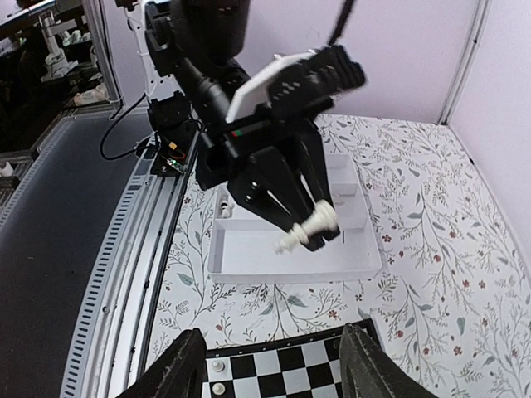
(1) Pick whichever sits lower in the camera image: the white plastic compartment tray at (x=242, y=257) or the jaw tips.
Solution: The jaw tips
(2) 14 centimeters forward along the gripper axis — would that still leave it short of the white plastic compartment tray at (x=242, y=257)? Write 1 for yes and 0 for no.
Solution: 1
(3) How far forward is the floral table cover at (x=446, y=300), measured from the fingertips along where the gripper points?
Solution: 21.1 centimeters
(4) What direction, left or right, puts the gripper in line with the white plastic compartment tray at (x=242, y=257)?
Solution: Left
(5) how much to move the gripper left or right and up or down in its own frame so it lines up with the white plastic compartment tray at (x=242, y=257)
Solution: Left 3.9 centimeters, then down 19.2 centimeters
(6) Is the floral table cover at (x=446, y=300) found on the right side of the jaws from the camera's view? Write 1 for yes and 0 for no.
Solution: 1
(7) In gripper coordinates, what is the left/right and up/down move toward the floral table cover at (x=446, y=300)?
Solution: Right 29.9 centimeters, then down 23.3 centimeters
